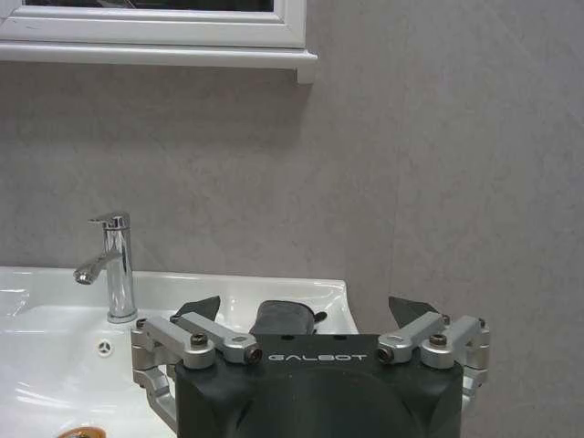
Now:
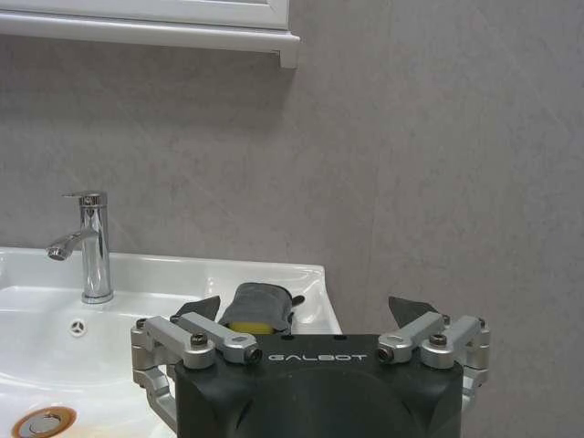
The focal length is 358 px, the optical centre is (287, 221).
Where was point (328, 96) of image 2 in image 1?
[345, 110]
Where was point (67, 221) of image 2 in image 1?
[93, 243]
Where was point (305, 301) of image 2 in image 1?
[327, 318]
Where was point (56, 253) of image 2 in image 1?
[83, 277]
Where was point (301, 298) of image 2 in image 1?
[323, 315]
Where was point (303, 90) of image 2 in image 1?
[320, 105]
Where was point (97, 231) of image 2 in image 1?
[120, 252]
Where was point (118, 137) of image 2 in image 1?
[138, 157]
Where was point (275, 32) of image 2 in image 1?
[291, 51]
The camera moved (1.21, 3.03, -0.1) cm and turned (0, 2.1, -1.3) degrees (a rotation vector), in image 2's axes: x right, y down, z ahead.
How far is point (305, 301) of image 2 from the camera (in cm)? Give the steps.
In image 1: (327, 318)
Lens distortion: small
With the camera's turn undone = (327, 318) rotated by (0, -2.1, 1.3) degrees = (312, 318)
Shift in y = 318 - 301 = 17 px
Pixels from centre = 318 - 221 = 97 px
Depth = (focal length * move down - pixels from centre * move ahead) / shift = (358 * 3.03 - 97 * (-0.1)) / 17 = (1084.74 - (-9.7)) / 17 = 1094.44 / 17 = 64.4 cm
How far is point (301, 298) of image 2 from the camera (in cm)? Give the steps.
In image 1: (323, 315)
Lens distortion: small
With the camera's turn undone = (323, 315) rotated by (0, -2.1, 1.3) degrees = (308, 315)
Shift in y = 315 - 298 = 17 px
Pixels from centre = 315 - 221 = 94 px
Depth = (focal length * move down - pixels from centre * move ahead) / shift = (358 * 3.03 - 94 * (-0.1)) / 17 = (1084.74 - (-9.4)) / 17 = 1094.14 / 17 = 64.4 cm
